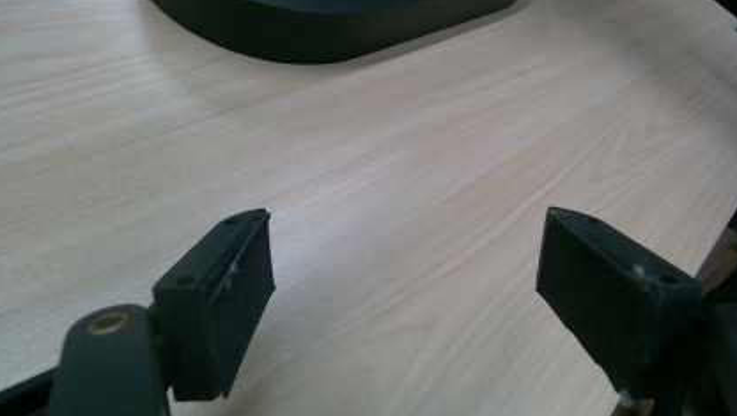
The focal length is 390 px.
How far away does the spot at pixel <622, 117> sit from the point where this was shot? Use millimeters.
Estimated at 260 millimeters.
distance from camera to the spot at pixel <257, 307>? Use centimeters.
I'd say 8.9 centimeters.
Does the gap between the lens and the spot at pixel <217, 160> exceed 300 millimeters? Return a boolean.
false
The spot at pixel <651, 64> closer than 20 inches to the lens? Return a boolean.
true
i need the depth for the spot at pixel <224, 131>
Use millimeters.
I'd say 160 millimeters.
